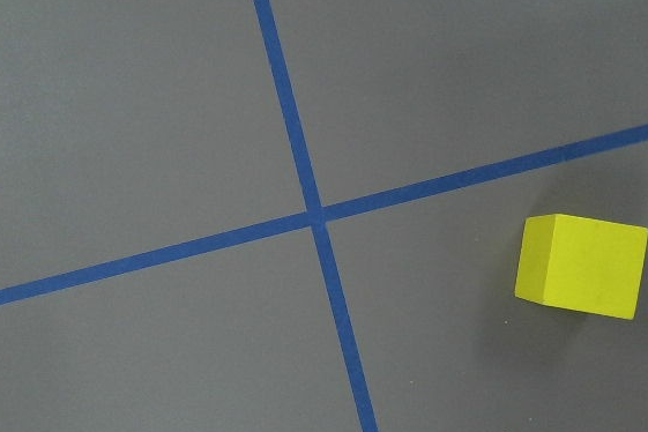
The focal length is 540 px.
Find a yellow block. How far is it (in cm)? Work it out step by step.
Position in the image: (580, 262)
Edge pixels: (573, 308), (588, 218)
Span in pixels = √((588 − 573)² + (308 − 218)²) = 91 px
Actual span ≈ 4.9 cm
Distance = focal length × actual span ÷ span in pixels = 540 × 4.9 ÷ 91 = 29.1 cm
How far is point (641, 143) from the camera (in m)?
0.335
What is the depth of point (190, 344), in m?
0.356
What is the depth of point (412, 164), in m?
0.345
